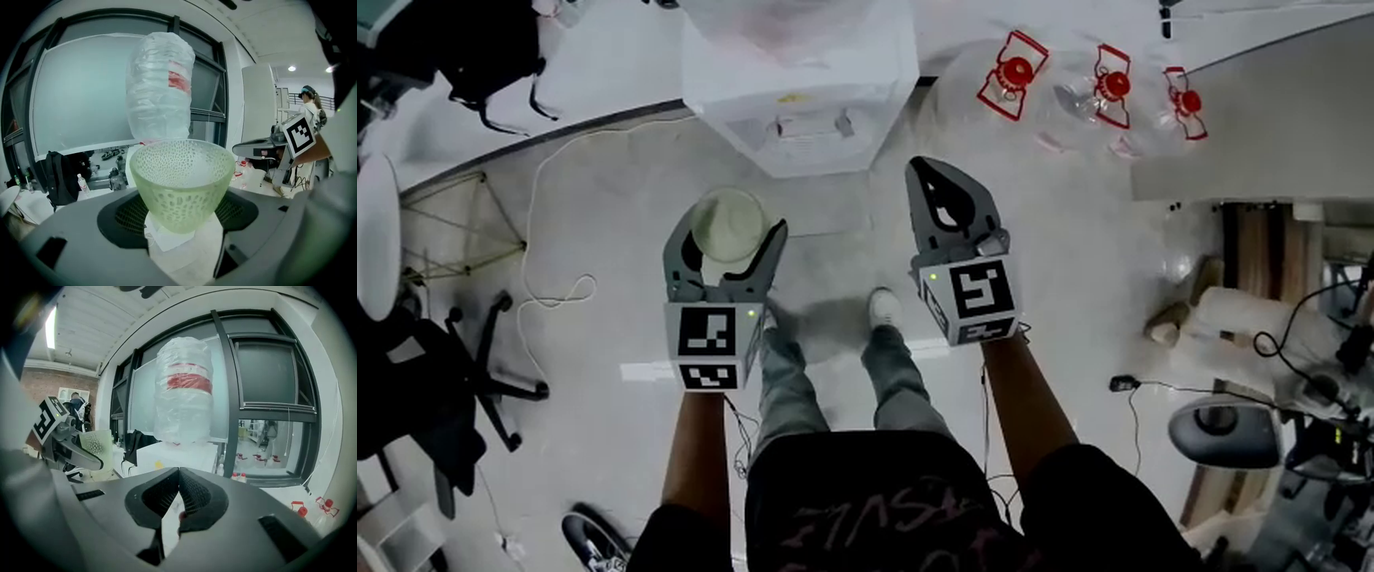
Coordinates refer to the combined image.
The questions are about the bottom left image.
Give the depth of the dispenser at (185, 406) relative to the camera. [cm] Around 25.6 cm
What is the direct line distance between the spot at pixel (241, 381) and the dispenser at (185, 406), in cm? Around 68.1 cm
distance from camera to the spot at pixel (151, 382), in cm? Around 117.0 cm
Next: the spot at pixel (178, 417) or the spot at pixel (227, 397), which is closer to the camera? The spot at pixel (178, 417)
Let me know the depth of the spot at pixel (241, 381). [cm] Around 57.7 cm
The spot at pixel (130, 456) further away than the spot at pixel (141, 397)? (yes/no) No
